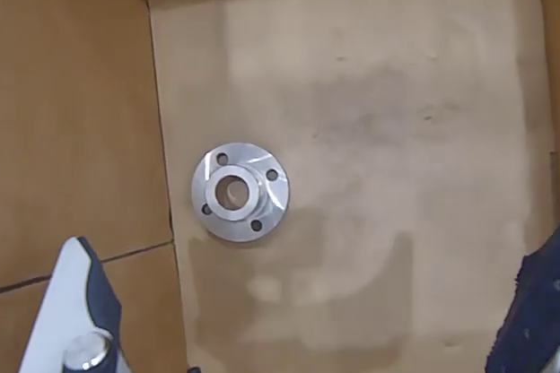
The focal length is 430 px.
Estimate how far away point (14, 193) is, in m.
0.138
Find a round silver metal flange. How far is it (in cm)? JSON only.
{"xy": [240, 190], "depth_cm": 24.5}
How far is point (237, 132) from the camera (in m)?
0.245
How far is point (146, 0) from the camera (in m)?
0.241
